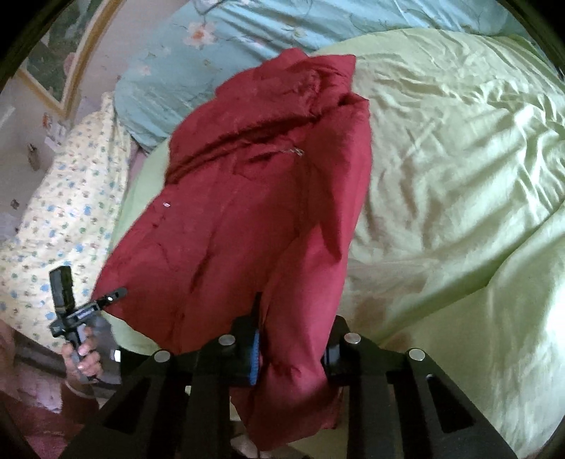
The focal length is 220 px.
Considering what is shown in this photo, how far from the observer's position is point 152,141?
70.4 centimetres

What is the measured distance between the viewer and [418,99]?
0.204 m

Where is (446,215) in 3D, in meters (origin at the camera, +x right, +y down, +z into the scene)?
(0.118, -0.020, 0.130)

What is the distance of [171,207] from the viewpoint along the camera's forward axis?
327 mm

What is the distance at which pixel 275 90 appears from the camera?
0.295 meters

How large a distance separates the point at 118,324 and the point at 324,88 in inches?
24.69

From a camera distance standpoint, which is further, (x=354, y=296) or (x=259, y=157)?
(x=259, y=157)

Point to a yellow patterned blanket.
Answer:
[60,219]

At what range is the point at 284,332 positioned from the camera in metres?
0.080

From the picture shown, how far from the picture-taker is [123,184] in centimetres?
63.2

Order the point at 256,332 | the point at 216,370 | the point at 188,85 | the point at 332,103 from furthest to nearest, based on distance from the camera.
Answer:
the point at 188,85, the point at 332,103, the point at 256,332, the point at 216,370

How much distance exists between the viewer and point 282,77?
295mm

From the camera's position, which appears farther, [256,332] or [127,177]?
[127,177]

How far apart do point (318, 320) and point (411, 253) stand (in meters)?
0.098

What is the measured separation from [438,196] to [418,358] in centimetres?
13.2

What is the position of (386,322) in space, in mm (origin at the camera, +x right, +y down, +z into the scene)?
(65, 53, 126)

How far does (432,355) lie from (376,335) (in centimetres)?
4.3

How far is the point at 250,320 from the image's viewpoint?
3.55 inches
